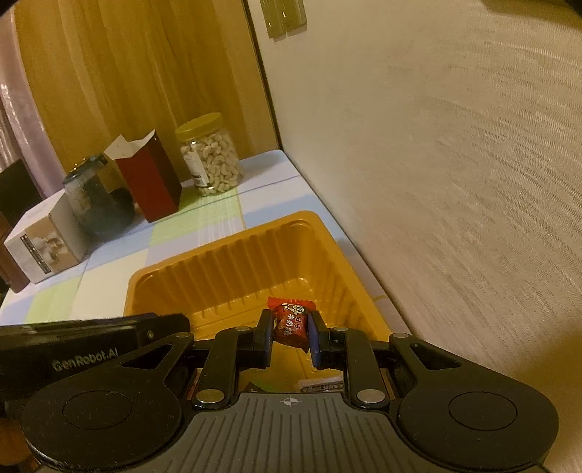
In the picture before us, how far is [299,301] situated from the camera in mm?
148

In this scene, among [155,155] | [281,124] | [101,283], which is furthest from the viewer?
[281,124]

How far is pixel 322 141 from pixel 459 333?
0.864 feet

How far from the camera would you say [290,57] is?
0.315 metres

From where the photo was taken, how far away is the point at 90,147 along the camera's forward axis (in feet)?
1.532

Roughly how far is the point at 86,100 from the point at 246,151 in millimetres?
392

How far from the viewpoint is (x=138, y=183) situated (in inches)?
16.83

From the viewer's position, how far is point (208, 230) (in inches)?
16.36

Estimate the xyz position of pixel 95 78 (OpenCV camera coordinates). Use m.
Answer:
(-0.398, -0.334, 0.389)

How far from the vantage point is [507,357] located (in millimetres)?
104

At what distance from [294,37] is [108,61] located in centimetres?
40.6

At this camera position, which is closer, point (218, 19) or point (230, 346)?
point (230, 346)

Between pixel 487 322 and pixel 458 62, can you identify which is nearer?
pixel 458 62

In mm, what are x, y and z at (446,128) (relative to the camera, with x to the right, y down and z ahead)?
(78, -56, 115)

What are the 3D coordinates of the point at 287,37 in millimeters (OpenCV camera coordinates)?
(-3, -257, 285)

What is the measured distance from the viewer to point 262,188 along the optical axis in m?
0.479

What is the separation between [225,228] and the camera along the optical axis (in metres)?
0.410

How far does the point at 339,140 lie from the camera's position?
0.886ft

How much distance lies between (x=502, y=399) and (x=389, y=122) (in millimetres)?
171

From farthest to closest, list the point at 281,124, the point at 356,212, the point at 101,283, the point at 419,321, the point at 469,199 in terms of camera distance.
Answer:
the point at 281,124 > the point at 101,283 > the point at 356,212 > the point at 419,321 > the point at 469,199

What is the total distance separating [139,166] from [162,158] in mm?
60

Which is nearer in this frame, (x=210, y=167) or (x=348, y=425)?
(x=348, y=425)

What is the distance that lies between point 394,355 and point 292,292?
21.3cm
